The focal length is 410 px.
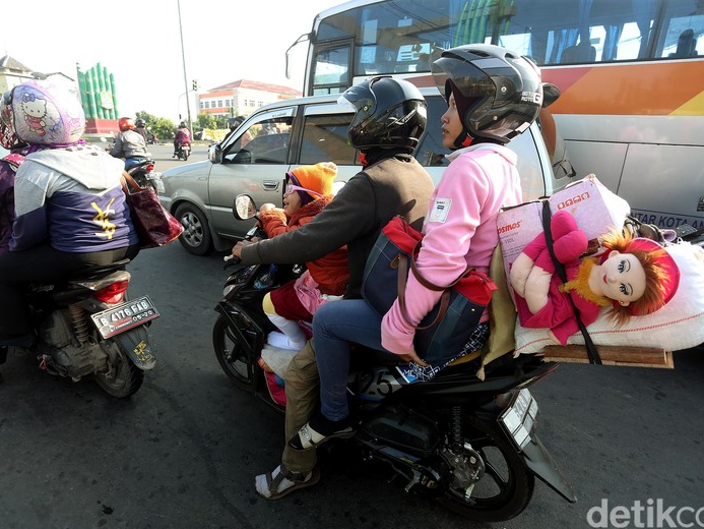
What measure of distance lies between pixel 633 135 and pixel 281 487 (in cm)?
567

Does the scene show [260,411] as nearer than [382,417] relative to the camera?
No

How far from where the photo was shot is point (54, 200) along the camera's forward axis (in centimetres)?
239

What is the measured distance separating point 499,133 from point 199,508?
2.22 m

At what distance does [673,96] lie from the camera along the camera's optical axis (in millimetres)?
4865

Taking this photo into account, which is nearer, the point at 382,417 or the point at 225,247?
the point at 382,417

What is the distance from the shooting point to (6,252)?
2.53m

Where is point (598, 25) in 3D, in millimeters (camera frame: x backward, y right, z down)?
(-5136, 3051, -2945)

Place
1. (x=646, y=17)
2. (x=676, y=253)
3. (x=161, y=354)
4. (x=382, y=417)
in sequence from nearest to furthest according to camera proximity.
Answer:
1. (x=676, y=253)
2. (x=382, y=417)
3. (x=161, y=354)
4. (x=646, y=17)

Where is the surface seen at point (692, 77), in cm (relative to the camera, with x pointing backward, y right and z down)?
(-473, 387, -212)

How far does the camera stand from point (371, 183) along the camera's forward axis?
1.75m

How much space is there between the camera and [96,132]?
47.8 metres

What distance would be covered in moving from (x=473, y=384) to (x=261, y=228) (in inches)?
59.1

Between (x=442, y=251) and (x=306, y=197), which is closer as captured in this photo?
(x=442, y=251)

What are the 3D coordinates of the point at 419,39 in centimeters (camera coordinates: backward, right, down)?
(-645, 104, -350)

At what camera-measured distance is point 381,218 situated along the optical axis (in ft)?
5.90

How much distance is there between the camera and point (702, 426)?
282cm

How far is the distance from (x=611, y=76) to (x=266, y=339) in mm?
5385

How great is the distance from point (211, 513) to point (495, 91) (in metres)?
2.29

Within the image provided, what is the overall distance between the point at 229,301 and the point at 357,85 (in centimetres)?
151

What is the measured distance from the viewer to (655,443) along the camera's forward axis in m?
2.65

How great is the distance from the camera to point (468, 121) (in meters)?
1.59

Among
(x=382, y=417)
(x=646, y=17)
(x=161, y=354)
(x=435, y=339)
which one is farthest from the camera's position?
(x=646, y=17)
